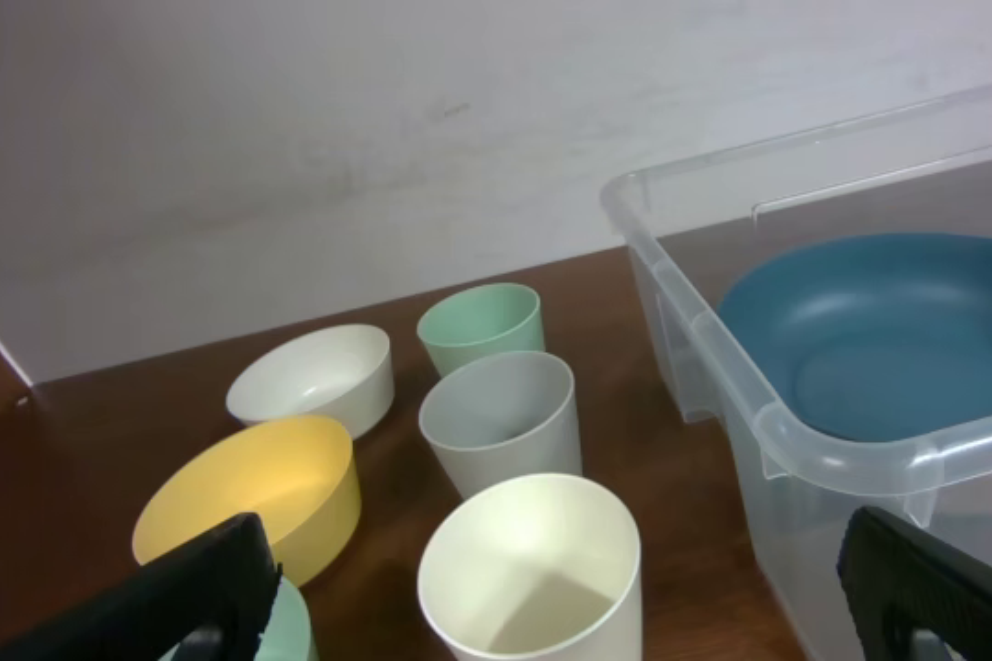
Query: Is the blue plate @ 912,333 sitting left or right of the fingertips?
Result: Right.
Query: Q: how far are the fingertips from the teal cup @ 482,322? I need it in cm. Round it.
Result: Approximately 31 cm.
Query: What distance is the blue plate @ 912,333 from the camera at? I need it in cm. Round it.
Result: Approximately 36 cm.
